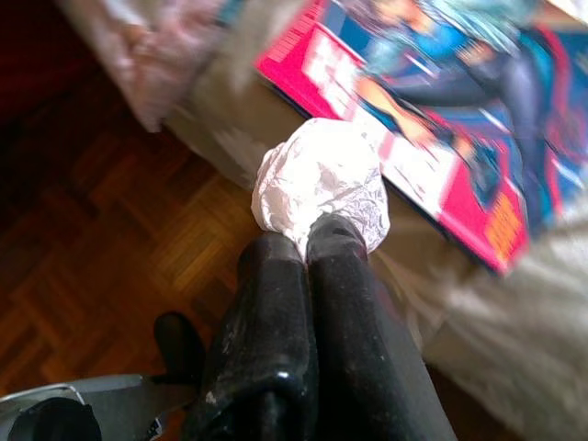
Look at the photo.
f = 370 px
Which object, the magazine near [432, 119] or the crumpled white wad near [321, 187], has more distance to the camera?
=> That's the magazine.
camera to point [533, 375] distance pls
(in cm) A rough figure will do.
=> Estimated at 25 cm.
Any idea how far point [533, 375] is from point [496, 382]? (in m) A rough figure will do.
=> approx 0.03 m
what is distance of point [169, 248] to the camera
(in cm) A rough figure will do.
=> Looks like 70 cm.
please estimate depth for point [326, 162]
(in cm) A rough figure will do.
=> Its depth is about 10 cm.
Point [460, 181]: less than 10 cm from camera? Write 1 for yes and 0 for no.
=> 0
